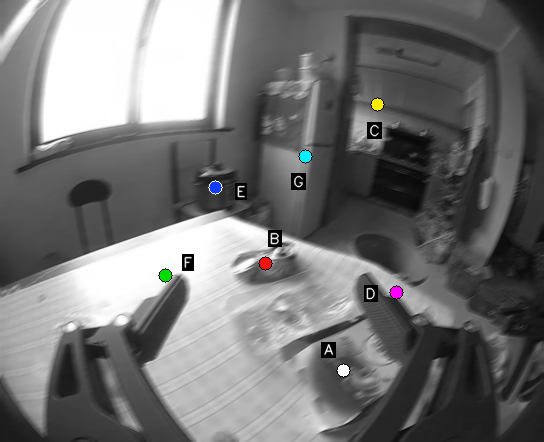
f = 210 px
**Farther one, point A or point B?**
Point B

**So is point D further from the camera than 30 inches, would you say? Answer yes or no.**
No

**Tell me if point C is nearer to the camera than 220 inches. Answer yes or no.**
Yes

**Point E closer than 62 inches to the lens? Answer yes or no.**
Yes

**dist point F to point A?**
12.9 inches

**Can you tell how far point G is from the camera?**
60.0 inches

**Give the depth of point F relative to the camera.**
13.5 inches

